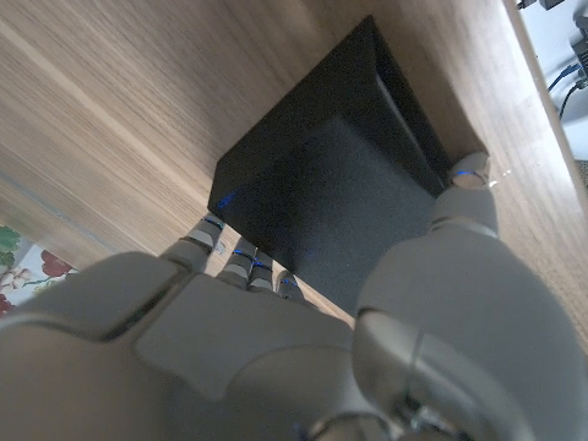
So how far away from us is the point at x=445, y=99 in this picture? Use cm. Roughly is fine. Tell me briefly. About 10 cm from the camera.
From the camera, how far is the point at x=486, y=153? Use cm. Roughly is fine. Tell me briefly. 10 cm from the camera.
Say which is more distant from the camera: the point at x=488, y=59 or the point at x=170, y=114. Tell me briefly. The more distant is the point at x=170, y=114.
Quick one: depth of the point at x=181, y=161? Use cm. Roughly is fine. Tell me briefly. 18 cm from the camera.
